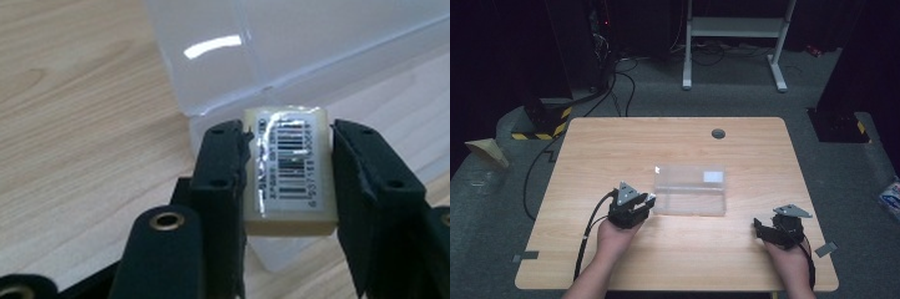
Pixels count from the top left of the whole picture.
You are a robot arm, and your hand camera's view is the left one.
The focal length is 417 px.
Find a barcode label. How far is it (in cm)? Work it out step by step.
Pixel: (292, 171)
Edge pixels: (257, 162), (318, 160)
Size in pixels = √((318 - 257)² + (162 - 160)²) = 61 px
Real size ≈ 1.5 cm
Distance = focal length · real size / size in pixels = 417 · 1.5 / 61 = 10.3 cm
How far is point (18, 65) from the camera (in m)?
0.224
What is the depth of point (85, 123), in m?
0.203
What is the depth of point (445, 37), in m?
0.258
